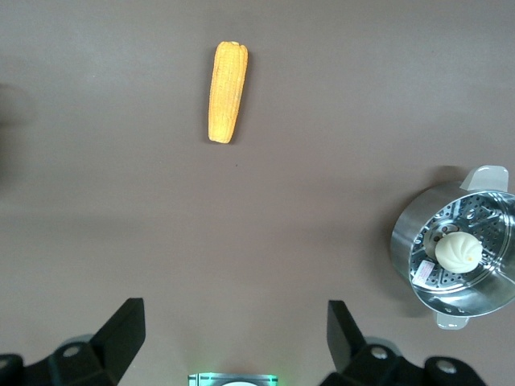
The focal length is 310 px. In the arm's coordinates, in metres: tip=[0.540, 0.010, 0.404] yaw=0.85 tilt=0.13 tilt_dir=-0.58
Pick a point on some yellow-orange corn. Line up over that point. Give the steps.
Yellow-orange corn: at (226, 91)
Going straight down, the gripper lands at: (247, 173)
Gap right in the image ~ -0.028 m
Gap up in the image ~ 0.138 m
Image right, in the arm's axes = (cos(yaw), sin(yaw)) = (cos(0.85), sin(0.85)) = (0.660, 0.751)
Image up, in the arm's axes = (-sin(yaw), cos(yaw)) = (-0.751, 0.660)
Move = gap right * image right + gap up * image up = -0.028 * (0.660, 0.751) + 0.138 * (-0.751, 0.660) = (-0.122, 0.070) m
Goal = tip + move = (0.540, 0.010) + (-0.122, 0.070) = (0.418, 0.080) m
Distance to move = sqrt((-0.122)**2 + 0.070**2) = 0.141 m
Lined up before moving (within 0.02 m)? 0.141 >= 0.02, so no
